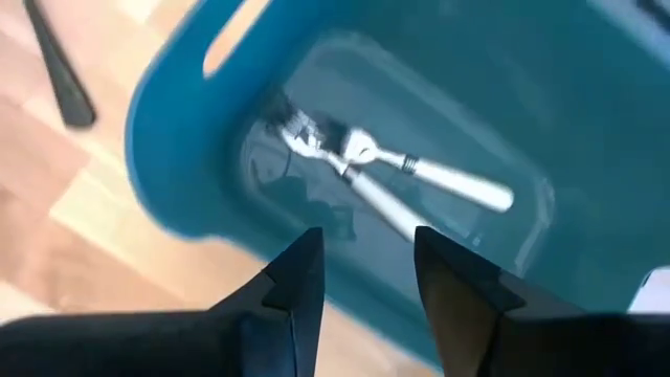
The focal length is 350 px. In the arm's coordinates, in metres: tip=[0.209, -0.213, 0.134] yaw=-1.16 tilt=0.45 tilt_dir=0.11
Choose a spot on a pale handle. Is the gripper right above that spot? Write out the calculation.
Pale handle: at (487, 193)
Going straight down, the gripper lands at: (321, 227)
Error right in the picture ≈ 0.128 m
Error up in the picture ≈ 0.026 m
Picture right, in the arm's axes = (cos(yaw), sin(yaw)) = (cos(-1.16), sin(-1.16)) = (0.399, -0.917)
Picture up, in the arm's axes = (-sin(yaw), cos(yaw)) = (0.917, 0.399)
Move = error right × picture right + error up × picture up = 0.128 × (0.399, -0.917) + 0.026 × (0.917, 0.399) = (0.075, -0.107) m
Goal = tip + move = (0.209, -0.213) + (0.075, -0.107) = (0.284, -0.320) m
Length of the move = √(0.075² + (-0.107)²) = 0.131 m
Lined up (within 0.02 m)? 0.131 ≥ 0.02, so no
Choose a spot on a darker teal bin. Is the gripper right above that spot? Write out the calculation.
Darker teal bin: at (510, 88)
Going straight down, the gripper lands at: (321, 227)
Error right in the picture ≈ 0.117 m
Error up in the picture ≈ 0.092 m
Picture right, in the arm's axes = (cos(yaw), sin(yaw)) = (cos(-1.16), sin(-1.16)) = (0.399, -0.917)
Picture up, in the arm's axes = (-sin(yaw), cos(yaw)) = (0.917, 0.399)
Move = error right × picture right + error up × picture up = 0.117 × (0.399, -0.917) + 0.092 × (0.917, 0.399) = (0.131, -0.071) m
Goal = tip + move = (0.209, -0.213) + (0.131, -0.071) = (0.340, -0.284) m
Length of the move = √(0.131² + (-0.071)²) = 0.149 m
Lined up (within 0.02 m)? 0.149 ≥ 0.02, so no
